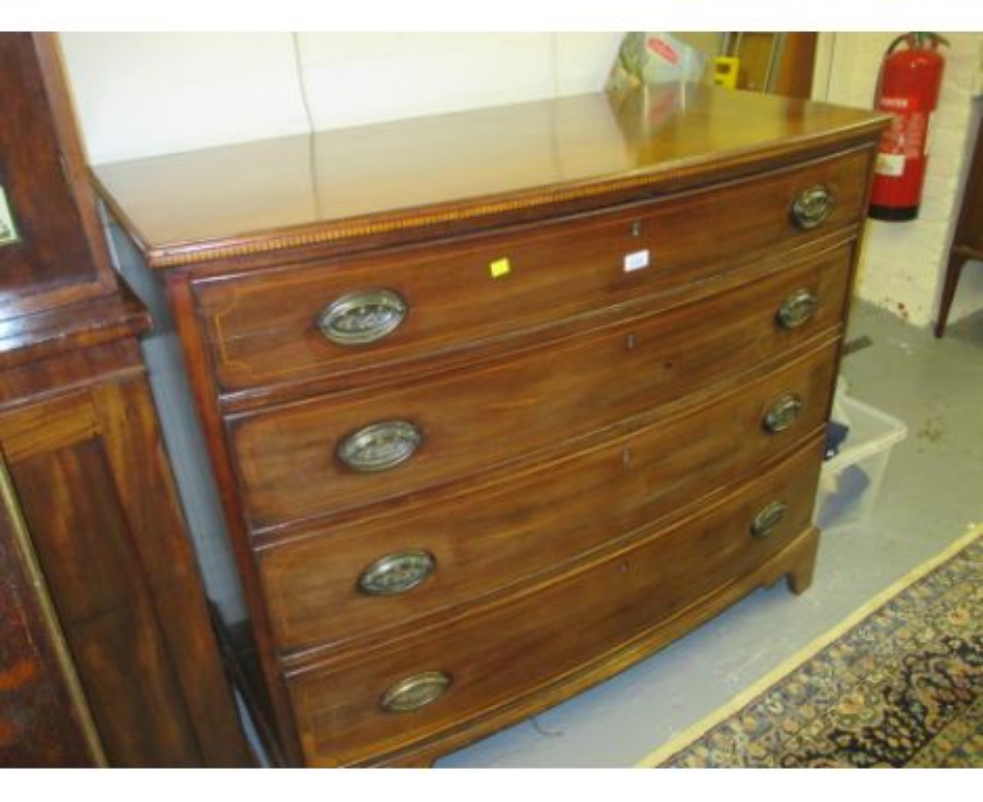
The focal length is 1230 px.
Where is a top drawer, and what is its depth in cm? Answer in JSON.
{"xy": [505, 276], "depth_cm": 170.5}
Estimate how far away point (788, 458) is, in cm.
226.9
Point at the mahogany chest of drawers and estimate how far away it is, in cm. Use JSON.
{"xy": [505, 389], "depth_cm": 178.3}
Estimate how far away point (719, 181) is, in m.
1.844
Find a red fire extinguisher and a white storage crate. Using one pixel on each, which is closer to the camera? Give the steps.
Red fire extinguisher: pixel (908, 124), depth ≈ 336.9 cm
White storage crate: pixel (855, 462), depth ≈ 264.5 cm
Compare the depths: 264.5 < 336.9
Closer: white storage crate
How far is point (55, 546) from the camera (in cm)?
167.8
